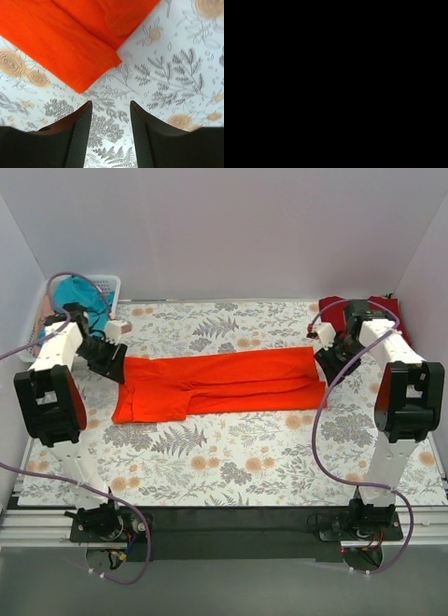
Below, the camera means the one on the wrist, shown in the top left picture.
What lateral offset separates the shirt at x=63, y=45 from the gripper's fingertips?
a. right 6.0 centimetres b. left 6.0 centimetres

b. left 6.0 centimetres

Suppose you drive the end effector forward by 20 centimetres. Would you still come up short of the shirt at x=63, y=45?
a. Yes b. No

b. No

